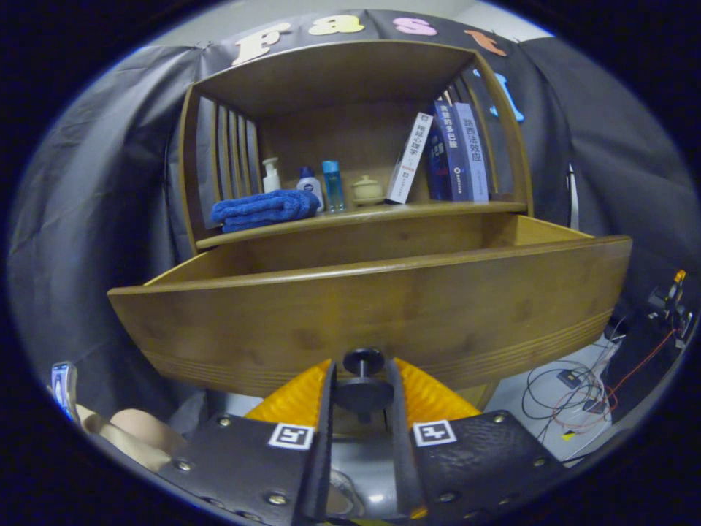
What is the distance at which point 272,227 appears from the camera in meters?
0.339

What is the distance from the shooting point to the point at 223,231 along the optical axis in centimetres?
39.5

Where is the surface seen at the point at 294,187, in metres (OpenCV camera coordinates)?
(-0.163, -0.251, 0.648)

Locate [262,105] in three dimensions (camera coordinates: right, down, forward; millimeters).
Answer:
(-243, -485, 468)

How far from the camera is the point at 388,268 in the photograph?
0.131 metres

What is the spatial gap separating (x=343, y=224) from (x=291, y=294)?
0.662 ft

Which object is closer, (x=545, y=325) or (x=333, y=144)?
(x=545, y=325)

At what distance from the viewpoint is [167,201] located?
641 mm

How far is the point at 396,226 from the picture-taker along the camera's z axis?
1.399 feet

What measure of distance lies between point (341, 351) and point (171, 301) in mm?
140

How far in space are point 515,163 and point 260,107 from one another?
0.625 metres

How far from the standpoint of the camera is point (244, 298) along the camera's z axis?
14.1 centimetres

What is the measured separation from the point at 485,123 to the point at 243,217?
19.70 inches

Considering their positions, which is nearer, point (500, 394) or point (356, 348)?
point (356, 348)

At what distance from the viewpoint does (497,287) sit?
12.8cm

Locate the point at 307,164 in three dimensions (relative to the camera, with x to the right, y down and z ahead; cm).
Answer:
(-12.6, -32.6, 62.4)

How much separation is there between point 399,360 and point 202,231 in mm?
389

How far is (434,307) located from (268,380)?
0.141 m

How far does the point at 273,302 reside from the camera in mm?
140

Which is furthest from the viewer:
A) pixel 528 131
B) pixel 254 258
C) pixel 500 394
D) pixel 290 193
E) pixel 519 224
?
pixel 500 394

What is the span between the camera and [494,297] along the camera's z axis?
5.13 inches

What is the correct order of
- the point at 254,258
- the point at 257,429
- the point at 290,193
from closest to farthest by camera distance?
the point at 257,429, the point at 290,193, the point at 254,258

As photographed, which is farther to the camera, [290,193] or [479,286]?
[290,193]
